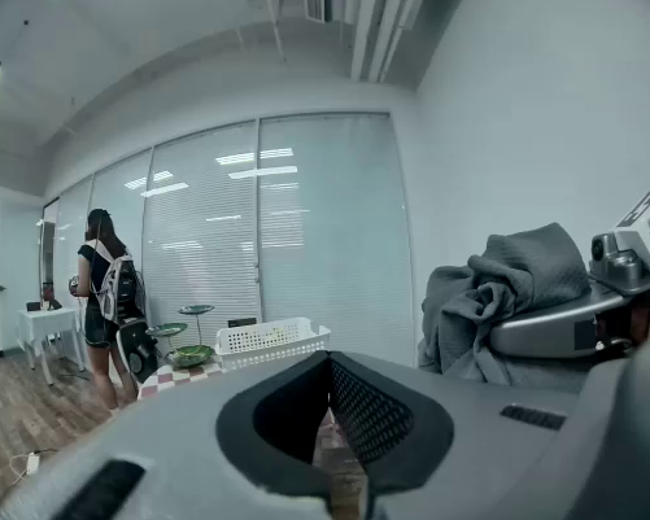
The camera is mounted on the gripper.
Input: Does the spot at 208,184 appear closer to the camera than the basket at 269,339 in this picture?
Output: No
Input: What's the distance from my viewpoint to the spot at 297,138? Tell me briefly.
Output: In camera coordinates, the spot at 297,138 has a depth of 136 cm.
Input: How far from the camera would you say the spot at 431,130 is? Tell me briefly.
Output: The distance between the lens and the spot at 431,130 is 131 cm.
